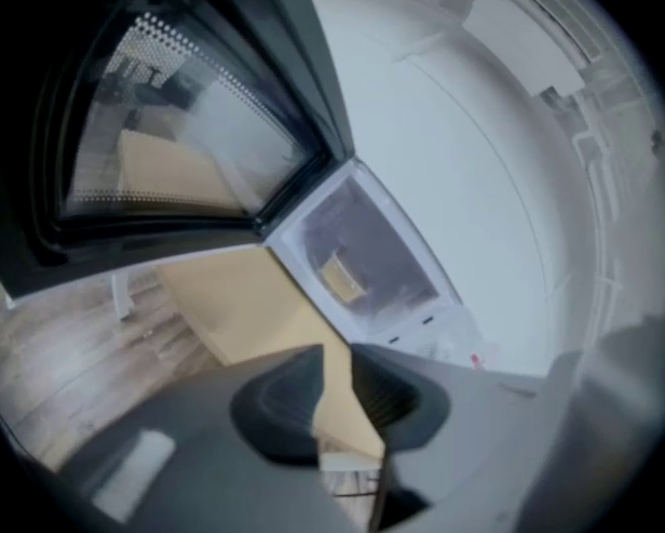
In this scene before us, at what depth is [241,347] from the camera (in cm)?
16.2

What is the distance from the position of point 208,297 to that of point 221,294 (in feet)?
0.061

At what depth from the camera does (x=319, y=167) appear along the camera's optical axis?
0.701 ft

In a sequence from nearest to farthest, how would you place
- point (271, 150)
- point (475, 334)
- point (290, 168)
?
point (271, 150) → point (290, 168) → point (475, 334)

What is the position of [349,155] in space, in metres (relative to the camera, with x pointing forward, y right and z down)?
(0.223, 0.026, -0.174)

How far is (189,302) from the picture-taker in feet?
0.467

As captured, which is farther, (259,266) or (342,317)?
(342,317)

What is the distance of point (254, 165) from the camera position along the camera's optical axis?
0.468ft

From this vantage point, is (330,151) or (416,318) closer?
(330,151)

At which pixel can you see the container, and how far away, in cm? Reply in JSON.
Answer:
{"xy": [339, 278], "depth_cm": 32.0}

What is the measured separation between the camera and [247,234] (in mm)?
236

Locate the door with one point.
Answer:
[181, 138]

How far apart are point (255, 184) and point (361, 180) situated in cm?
16.9

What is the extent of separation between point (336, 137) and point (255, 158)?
9.9cm

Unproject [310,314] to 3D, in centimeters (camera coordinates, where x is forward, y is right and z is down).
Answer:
(31.0, -4.3, 9.3)

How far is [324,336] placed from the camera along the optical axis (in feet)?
0.983

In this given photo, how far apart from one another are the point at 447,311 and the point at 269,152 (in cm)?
36.1

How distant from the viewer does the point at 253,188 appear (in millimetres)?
174

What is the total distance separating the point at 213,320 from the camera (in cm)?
15.4
